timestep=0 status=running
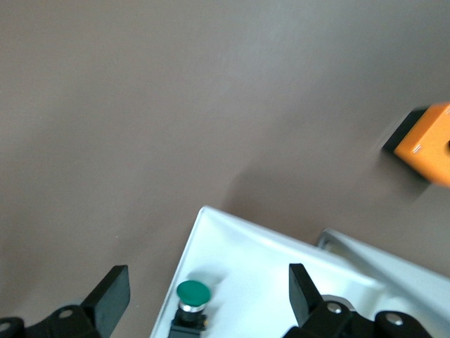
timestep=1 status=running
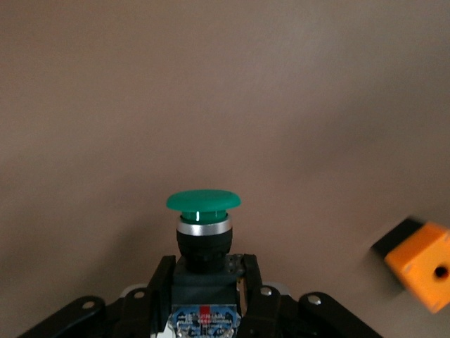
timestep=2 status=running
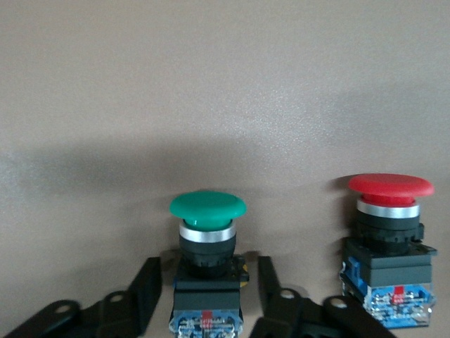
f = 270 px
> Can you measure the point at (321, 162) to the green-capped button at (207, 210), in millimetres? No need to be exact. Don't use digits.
Seventy-four millimetres
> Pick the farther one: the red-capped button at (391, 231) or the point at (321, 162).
The point at (321, 162)
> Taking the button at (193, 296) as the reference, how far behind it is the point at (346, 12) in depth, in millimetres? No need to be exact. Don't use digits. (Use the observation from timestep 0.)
Seventy-five millimetres
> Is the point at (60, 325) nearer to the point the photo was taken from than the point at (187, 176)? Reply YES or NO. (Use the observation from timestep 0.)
YES
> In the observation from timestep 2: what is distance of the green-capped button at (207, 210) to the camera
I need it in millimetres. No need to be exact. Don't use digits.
One hundred twenty-eight millimetres
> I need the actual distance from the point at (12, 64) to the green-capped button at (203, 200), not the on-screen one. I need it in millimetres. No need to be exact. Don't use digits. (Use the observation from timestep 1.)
Three hundred thirty-five millimetres
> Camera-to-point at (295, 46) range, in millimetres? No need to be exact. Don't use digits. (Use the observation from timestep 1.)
Three hundred forty-one millimetres
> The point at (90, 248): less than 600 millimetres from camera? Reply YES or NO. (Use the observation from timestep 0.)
YES
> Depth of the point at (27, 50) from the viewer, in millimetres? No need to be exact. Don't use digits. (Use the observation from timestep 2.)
One hundred forty-three millimetres
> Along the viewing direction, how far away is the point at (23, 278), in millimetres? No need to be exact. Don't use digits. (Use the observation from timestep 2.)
One hundred fifty-three millimetres
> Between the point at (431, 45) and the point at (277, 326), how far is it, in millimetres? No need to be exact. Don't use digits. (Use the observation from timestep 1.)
Four hundred twenty-two millimetres
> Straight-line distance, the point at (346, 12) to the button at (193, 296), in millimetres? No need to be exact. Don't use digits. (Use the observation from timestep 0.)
Four hundred four millimetres
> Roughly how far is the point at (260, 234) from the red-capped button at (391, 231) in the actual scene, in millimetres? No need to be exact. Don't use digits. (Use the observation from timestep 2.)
Sixty-seven millimetres
